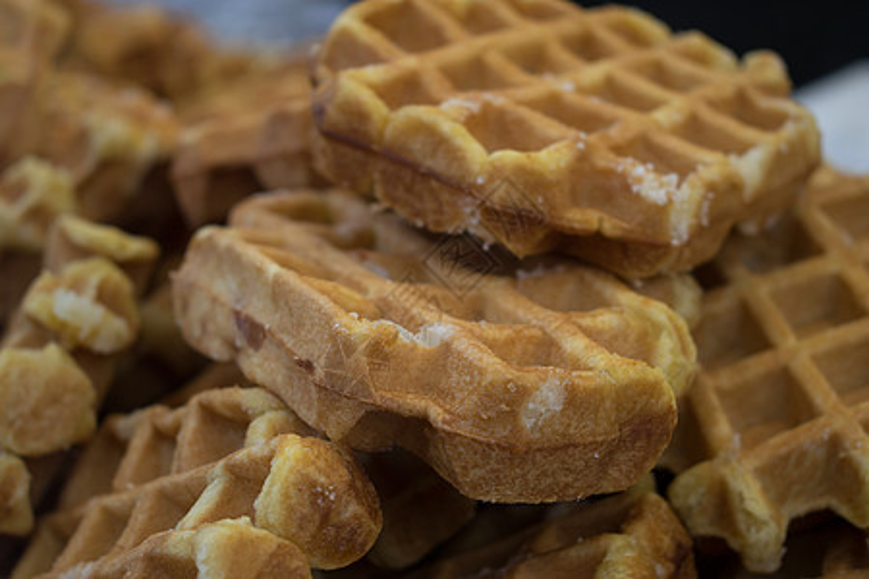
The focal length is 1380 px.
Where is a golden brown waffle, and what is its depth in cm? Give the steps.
Pixel: (437, 346)
Edges: (186, 265), (672, 423)
Span in pixels = √((672 − 186)² + (423 − 265)²) = 511 px
True span ≈ 10.0 cm
Depth = focal length × true span / span in pixels = 1380 × 10.0 / 511 = 27.0 cm
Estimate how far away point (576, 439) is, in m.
0.258
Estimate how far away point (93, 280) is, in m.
0.323
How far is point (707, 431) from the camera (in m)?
0.300
